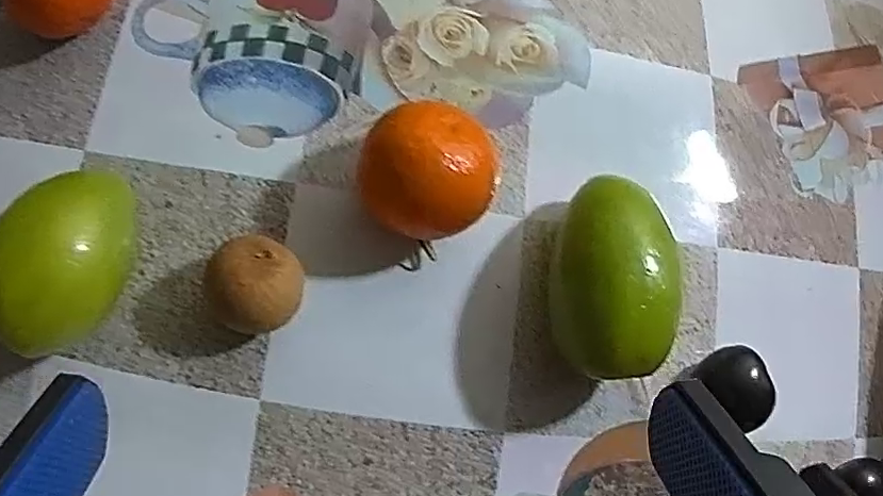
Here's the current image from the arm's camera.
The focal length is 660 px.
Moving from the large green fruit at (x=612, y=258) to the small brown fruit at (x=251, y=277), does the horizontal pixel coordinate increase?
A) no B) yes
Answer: A
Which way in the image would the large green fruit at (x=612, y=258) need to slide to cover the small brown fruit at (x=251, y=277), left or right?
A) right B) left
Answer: B
